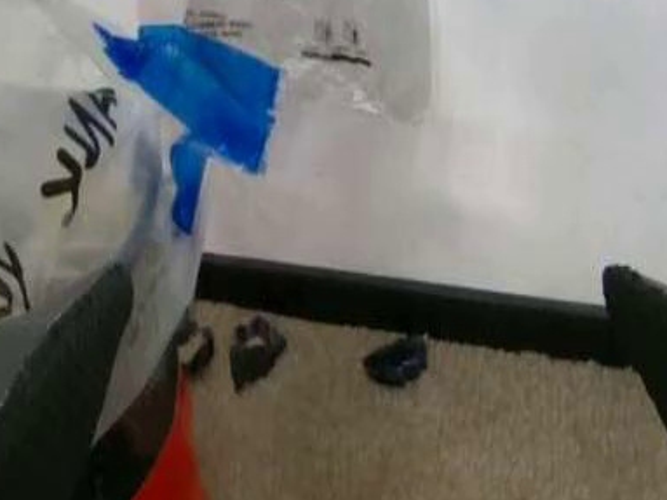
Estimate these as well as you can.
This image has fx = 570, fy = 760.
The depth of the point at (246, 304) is 63.2 cm.
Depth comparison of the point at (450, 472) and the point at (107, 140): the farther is the point at (450, 472).
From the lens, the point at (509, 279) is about 52.6 cm away.
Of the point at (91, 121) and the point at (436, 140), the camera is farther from the point at (436, 140).
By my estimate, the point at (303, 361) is 58.1 cm from the camera.
